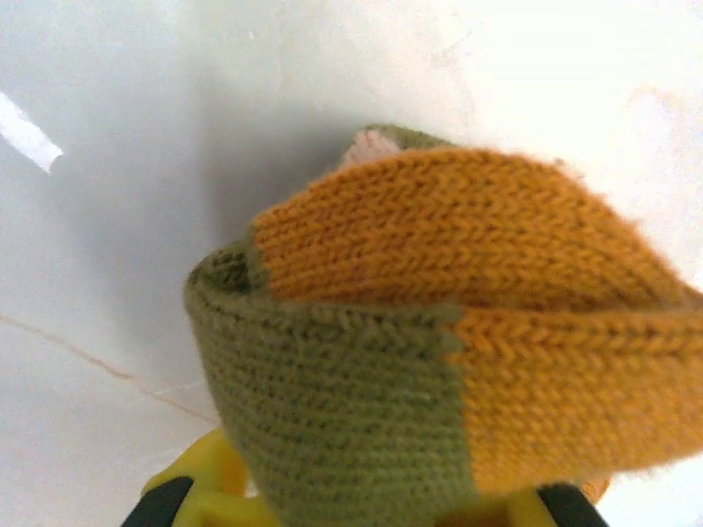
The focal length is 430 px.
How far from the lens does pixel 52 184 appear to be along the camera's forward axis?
5.3 cm

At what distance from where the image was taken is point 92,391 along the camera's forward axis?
0.228 feet

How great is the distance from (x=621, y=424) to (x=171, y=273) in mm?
60

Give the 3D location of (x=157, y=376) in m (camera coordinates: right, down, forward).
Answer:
(-0.032, 0.019, 0.071)

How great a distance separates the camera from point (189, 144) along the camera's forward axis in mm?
55

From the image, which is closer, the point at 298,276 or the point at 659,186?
the point at 298,276

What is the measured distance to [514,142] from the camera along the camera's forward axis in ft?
0.218

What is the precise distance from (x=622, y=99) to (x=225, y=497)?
8.3 cm

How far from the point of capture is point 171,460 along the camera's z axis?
81 millimetres

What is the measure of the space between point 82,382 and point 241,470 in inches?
1.15

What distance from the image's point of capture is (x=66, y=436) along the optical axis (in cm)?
7.3

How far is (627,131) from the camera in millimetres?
71

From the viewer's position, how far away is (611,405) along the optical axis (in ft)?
0.154

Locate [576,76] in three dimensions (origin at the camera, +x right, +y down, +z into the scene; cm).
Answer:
(3.3, -2.7, 6.3)

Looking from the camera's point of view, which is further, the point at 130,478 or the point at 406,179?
the point at 130,478

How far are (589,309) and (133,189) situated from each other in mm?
59

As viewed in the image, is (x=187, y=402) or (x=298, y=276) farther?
(x=187, y=402)

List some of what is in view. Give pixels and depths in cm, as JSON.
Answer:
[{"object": "sock", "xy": [363, 373], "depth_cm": 4.9}]
